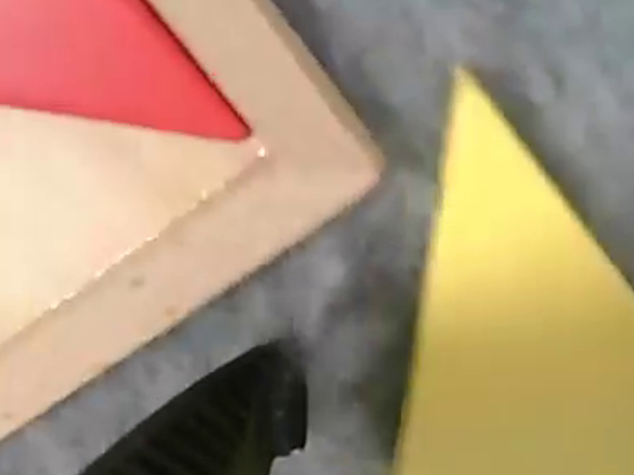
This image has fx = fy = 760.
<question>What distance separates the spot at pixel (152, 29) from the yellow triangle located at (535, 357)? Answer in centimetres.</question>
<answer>6.7 cm</answer>
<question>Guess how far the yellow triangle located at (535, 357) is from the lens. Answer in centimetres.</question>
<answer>10.6 cm</answer>
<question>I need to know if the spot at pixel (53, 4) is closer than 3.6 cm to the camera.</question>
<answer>no</answer>
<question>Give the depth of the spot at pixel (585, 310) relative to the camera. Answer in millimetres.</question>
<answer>103 mm</answer>
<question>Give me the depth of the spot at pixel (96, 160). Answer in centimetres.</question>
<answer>10.3 cm</answer>
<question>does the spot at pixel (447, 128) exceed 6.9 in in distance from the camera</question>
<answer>no</answer>
